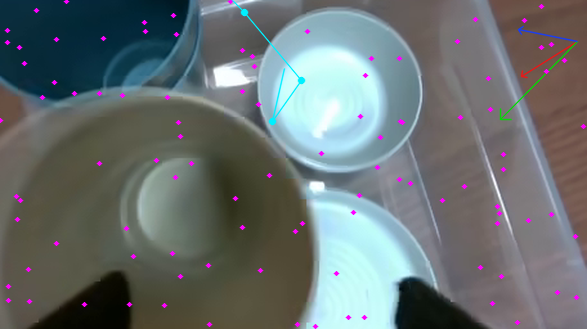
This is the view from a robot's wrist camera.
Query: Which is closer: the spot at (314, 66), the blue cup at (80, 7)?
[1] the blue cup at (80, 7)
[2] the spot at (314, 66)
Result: 1
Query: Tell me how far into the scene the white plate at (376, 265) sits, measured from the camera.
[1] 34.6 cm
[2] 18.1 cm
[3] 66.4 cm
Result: 1
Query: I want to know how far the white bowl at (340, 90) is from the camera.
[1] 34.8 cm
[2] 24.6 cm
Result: 1
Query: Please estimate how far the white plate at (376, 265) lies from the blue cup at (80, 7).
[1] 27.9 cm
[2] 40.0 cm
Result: 1
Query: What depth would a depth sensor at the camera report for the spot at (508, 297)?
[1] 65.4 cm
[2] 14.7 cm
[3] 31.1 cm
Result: 3
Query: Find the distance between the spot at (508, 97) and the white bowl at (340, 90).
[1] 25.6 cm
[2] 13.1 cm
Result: 2
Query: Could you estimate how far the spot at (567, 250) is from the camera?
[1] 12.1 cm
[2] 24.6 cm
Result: 2
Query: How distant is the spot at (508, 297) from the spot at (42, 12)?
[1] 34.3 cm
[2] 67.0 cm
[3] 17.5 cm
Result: 1
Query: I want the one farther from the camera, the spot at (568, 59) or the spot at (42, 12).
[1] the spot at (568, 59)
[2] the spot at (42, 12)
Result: 1
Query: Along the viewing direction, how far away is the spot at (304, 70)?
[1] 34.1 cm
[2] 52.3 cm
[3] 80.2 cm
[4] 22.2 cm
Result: 1
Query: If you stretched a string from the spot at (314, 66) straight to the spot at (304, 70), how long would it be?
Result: 0.9 cm
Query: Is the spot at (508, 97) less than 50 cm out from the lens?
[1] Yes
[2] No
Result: 1
